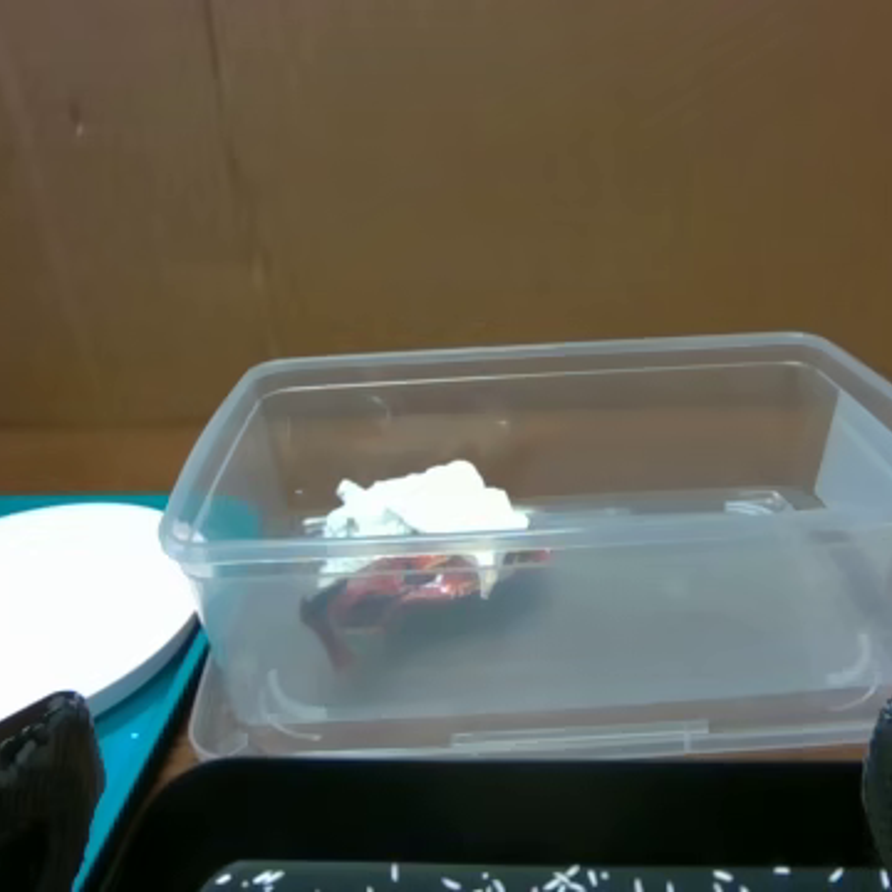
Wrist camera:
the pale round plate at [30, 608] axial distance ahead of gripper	26.4 centimetres.
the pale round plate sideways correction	23.1 centimetres left.
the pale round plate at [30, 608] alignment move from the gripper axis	23.1 centimetres left, then 17.6 centimetres down.
